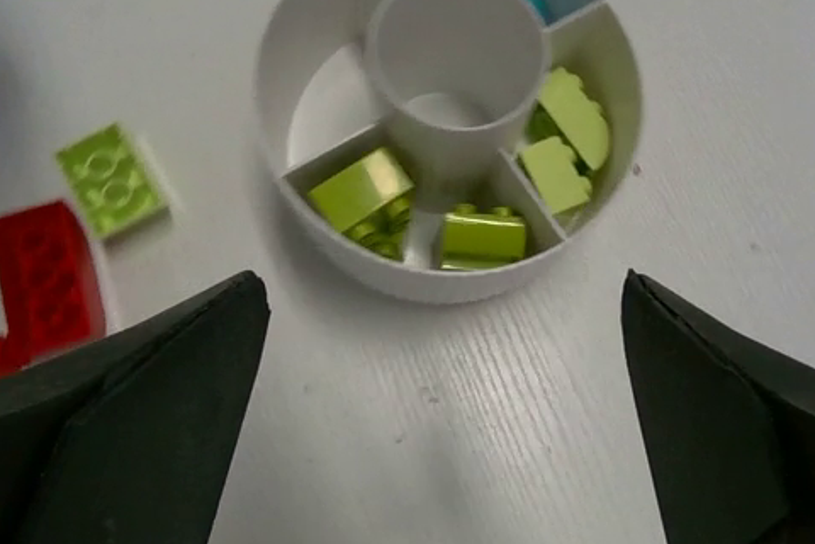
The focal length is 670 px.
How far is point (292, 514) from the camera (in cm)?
28.6
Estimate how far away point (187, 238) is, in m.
0.32
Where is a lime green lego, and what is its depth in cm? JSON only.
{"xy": [106, 172], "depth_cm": 29.7}
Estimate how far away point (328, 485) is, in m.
0.29
